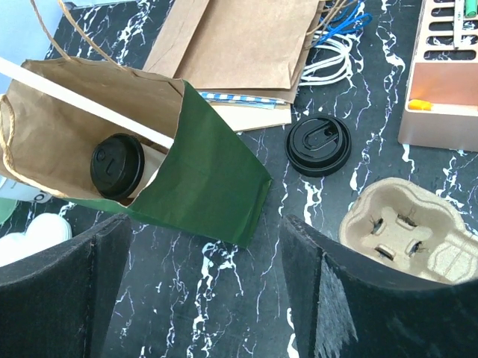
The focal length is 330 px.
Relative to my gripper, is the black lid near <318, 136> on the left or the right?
right
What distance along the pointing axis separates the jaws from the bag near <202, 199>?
107 millimeters
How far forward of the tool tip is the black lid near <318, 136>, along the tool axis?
248 millimeters
